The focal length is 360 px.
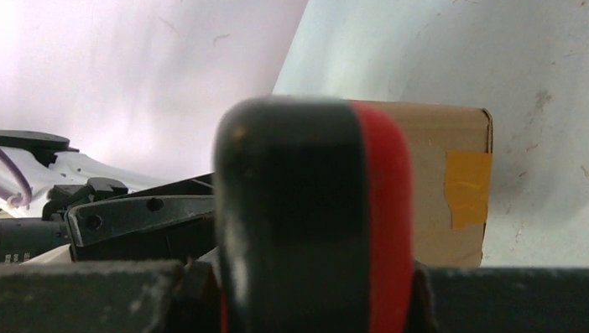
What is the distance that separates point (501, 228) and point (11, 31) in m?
0.770

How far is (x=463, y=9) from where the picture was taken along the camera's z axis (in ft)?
1.008

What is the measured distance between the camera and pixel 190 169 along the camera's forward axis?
0.863 m

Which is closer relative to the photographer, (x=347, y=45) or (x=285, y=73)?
(x=347, y=45)

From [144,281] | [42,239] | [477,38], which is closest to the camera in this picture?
[144,281]

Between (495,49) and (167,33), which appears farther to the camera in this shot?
(167,33)

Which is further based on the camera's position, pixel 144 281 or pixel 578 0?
pixel 578 0

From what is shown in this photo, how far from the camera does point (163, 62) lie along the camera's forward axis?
0.705 metres

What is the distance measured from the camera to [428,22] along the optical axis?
1.136 ft

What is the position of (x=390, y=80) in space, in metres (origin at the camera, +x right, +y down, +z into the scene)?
(0.104, -0.093, 0.385)

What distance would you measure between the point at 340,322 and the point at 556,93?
25.0cm

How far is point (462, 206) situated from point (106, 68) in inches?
27.25

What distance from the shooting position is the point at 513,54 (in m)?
0.257

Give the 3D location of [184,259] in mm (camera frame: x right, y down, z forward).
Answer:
(-74, 63, 249)

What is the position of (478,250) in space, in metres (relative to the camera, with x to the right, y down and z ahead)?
(0.106, 0.048, 0.204)

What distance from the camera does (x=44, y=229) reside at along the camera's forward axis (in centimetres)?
26.2

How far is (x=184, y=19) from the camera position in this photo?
2.194ft

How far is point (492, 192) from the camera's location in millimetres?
255

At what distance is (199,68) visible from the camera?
2.390 ft

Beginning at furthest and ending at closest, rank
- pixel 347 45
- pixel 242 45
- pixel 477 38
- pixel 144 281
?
pixel 242 45
pixel 347 45
pixel 477 38
pixel 144 281

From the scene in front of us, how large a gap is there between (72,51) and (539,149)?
0.730m

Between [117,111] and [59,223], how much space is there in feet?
1.708

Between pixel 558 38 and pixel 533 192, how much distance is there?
10.5 centimetres
